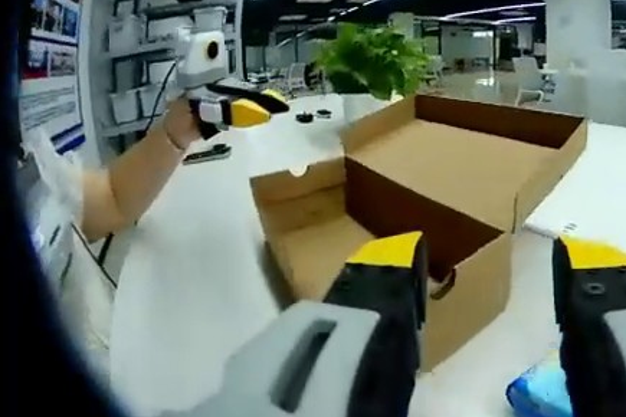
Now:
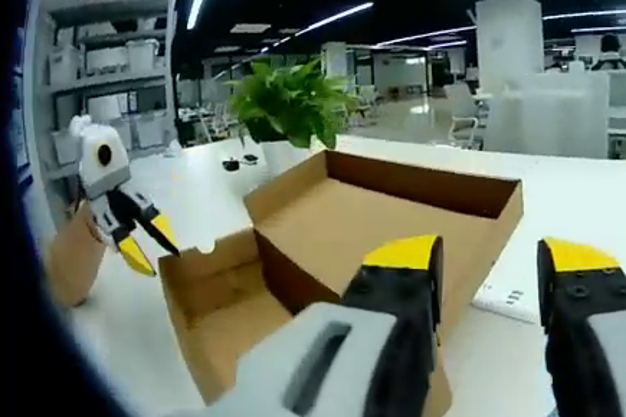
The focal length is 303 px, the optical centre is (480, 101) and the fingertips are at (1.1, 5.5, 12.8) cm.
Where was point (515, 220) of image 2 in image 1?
[577, 152]
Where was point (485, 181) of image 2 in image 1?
[555, 117]
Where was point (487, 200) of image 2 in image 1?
[553, 133]
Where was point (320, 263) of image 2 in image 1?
[409, 182]
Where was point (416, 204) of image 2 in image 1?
[493, 137]
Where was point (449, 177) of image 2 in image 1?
[525, 114]
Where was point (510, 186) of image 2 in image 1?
[576, 121]
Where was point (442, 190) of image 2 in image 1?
[516, 126]
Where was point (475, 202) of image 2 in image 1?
[543, 135]
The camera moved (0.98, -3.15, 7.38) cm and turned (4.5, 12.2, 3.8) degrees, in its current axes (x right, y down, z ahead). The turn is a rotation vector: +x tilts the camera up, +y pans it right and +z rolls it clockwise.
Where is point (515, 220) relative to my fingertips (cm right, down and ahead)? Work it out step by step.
Same point in image 1: (577, 152)
Lens distortion: too large to triangulate
Depth ≈ 23.9 cm
Right of the camera ≈ 3.0 cm
Down from the camera ≈ 10.0 cm
From the fingertips = (right, down, depth) − fingertips = (3.0, 10.0, 23.9) − (1.1, 5.5, 12.8) = (1.9, 4.5, 11.1) cm
Between the fingers? no
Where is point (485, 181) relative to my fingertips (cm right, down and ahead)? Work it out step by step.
Same point in image 1: (555, 117)
Lens distortion: small
Without the rotation = (555, 117) rotated by (-4.5, -12.2, -3.8) degrees = (491, 137)
Parallax in y = 137 − 181 = -44 px
Pixels from centre = 137 − 101 = 36 px
Depth = (focal length × move down − pixels from centre × move ahead) / parallax = (303 × (-3.15) − 36 × 7.38) / (-44) = (-954.45 − 265.68) / (-44) = -1220.13 / (-44) = 27.7 cm
Right of the camera ≈ 0.5 cm
Down from the camera ≈ 7.5 cm
From the fingertips = (right, down, depth) − fingertips = (0.5, 7.5, 27.7) − (1.1, 5.5, 12.8) = (-0.6, 2.0, 14.9) cm
Between the fingers? no
